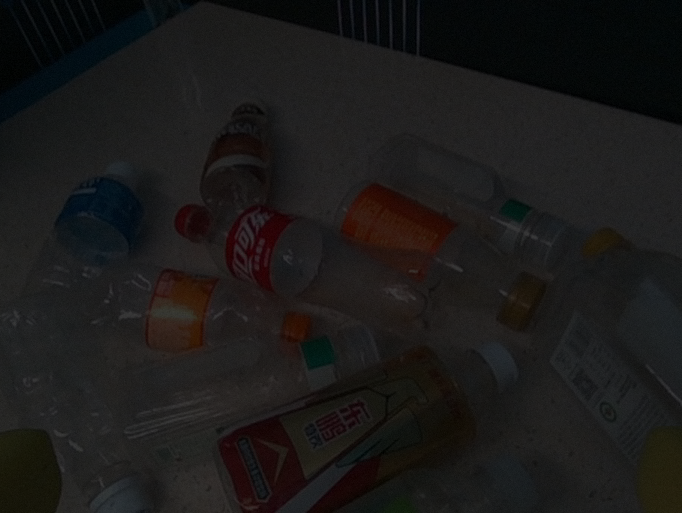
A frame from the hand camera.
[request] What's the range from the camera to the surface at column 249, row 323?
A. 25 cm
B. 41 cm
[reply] B
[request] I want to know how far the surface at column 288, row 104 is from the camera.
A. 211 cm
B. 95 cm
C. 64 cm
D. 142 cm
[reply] C
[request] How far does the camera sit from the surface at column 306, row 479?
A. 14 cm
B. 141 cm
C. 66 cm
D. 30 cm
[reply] D
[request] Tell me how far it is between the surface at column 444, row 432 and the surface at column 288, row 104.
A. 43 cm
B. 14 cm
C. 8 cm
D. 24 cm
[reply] A
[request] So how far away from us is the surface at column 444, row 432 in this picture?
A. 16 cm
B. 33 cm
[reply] B
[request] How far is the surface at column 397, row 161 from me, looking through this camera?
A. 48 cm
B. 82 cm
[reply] A
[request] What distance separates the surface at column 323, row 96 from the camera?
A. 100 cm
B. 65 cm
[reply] B
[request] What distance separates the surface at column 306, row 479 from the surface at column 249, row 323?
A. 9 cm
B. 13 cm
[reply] B
